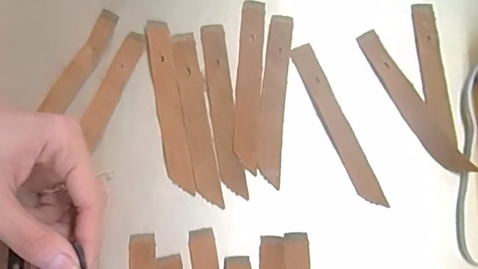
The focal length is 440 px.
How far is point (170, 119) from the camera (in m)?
0.30
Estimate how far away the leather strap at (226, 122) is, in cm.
30.6
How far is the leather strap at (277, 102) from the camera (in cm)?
31.1
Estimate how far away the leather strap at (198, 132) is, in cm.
30.4
